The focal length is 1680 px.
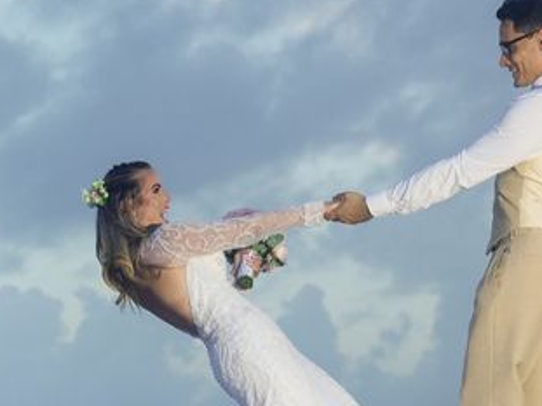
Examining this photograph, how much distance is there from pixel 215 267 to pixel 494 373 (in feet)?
5.20

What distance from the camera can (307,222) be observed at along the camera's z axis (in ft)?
30.0

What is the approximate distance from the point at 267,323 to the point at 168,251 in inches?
25.6

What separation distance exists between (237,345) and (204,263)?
50 centimetres

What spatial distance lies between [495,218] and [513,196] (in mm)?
204

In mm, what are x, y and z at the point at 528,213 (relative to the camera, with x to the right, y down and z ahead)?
(1330, 55, 8702)

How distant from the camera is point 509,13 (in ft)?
29.4

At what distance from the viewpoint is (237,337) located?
874 cm

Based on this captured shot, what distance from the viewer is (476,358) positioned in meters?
8.56

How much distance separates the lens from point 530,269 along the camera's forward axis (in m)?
8.58

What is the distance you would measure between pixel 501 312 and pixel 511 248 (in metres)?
0.36

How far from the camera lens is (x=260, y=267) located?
9393mm

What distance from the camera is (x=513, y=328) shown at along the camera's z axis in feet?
27.9

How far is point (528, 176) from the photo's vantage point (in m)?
8.76

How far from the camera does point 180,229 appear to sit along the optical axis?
8836 millimetres

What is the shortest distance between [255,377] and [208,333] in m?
0.42

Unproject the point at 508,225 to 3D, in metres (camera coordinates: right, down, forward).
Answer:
(1.23, 0.12, 8.75)

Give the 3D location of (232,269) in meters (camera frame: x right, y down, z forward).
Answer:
(-0.21, 0.37, 9.33)
